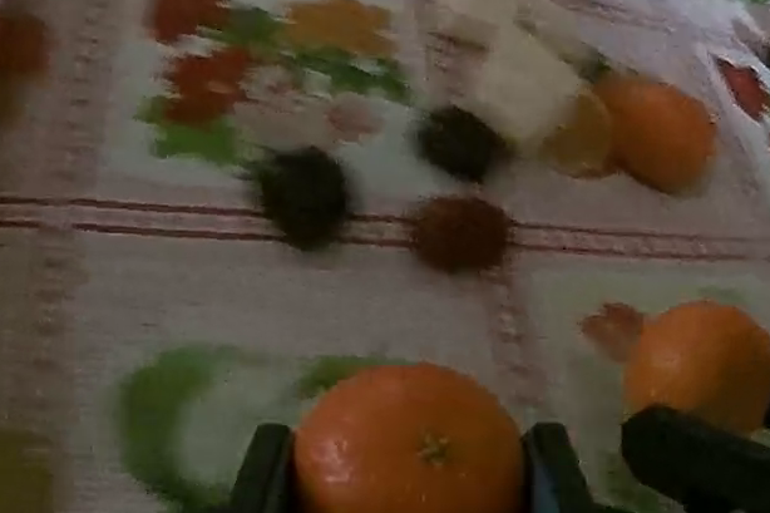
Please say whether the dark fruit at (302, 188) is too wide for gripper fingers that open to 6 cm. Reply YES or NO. NO.
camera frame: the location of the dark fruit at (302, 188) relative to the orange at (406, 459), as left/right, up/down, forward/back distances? 2.6 cm left, 4.3 cm up, 9.3 cm forward.
